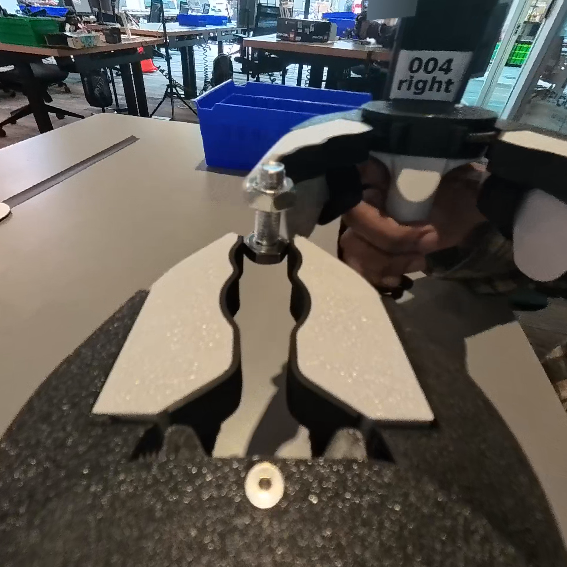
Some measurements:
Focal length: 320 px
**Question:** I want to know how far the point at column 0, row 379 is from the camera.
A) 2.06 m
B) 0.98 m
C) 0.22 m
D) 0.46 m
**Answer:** C

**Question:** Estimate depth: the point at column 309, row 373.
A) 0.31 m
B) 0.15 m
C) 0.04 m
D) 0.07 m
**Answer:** D

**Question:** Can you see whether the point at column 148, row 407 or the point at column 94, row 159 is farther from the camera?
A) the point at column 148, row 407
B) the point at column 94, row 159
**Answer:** B

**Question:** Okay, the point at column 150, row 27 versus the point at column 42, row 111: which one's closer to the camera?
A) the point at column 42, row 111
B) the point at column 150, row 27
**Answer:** A

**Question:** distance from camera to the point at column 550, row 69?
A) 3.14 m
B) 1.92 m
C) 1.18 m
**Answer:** A

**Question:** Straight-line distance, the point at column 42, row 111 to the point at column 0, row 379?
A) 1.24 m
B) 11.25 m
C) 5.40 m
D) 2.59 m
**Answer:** D

